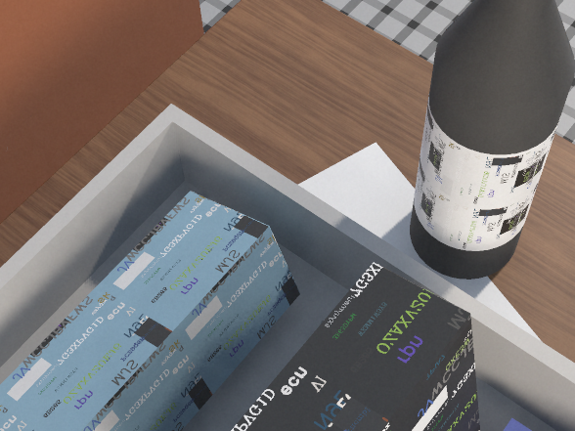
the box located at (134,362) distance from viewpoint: 572 mm.
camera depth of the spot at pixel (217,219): 631 mm.
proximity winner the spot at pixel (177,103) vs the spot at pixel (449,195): The spot at pixel (449,195).
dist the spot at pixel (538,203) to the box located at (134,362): 322 mm.
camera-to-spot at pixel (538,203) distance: 723 mm.
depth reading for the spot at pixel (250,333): 635 mm.
